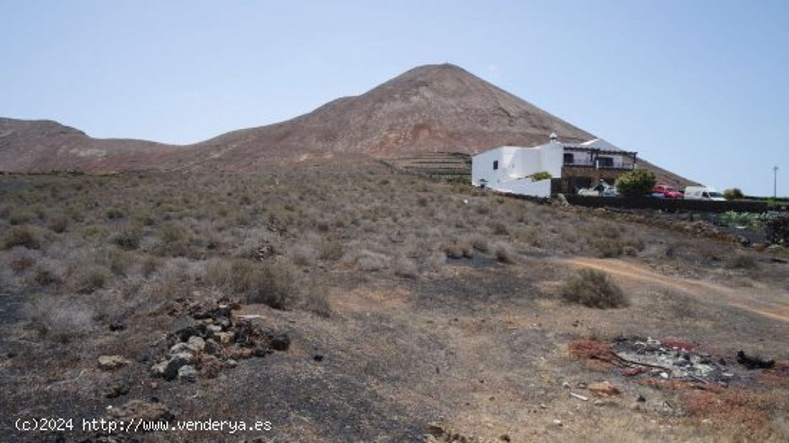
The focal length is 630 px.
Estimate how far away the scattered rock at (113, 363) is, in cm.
742.2
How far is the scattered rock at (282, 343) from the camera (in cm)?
889.1
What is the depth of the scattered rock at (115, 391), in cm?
670.3
